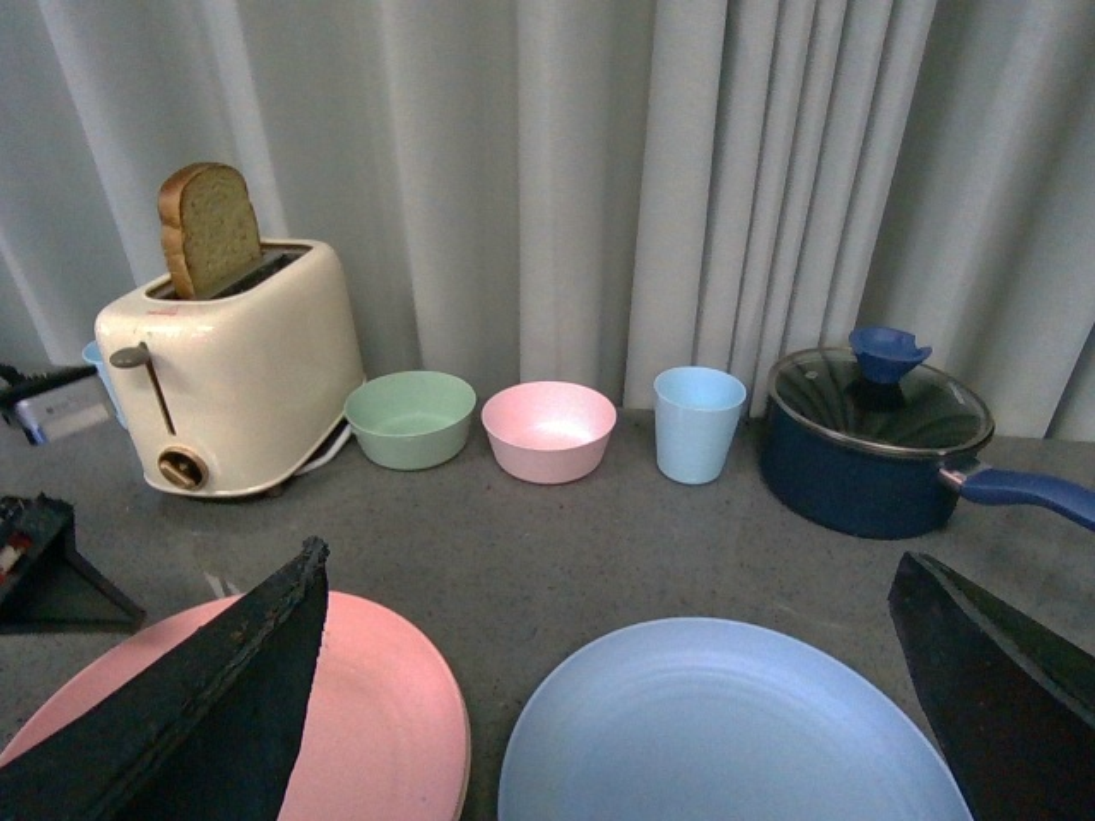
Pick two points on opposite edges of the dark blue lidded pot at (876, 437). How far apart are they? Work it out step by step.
Actual span ≈ 13.9 cm
Edges: (928, 348), (928, 531)
Apparent span = 531 - 348 = 183 px
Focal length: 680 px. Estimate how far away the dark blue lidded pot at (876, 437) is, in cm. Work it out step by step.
Depth = focal length × actual span / apparent span = 680 × 13.9 / 183 = 51.7 cm
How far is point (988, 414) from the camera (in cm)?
51.4
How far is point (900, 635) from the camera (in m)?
0.10
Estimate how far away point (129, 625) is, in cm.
35.5
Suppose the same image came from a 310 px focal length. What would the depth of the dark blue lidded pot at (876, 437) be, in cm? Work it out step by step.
Depth = focal length × actual span / apparent span = 310 × 13.9 / 183 = 23.5 cm
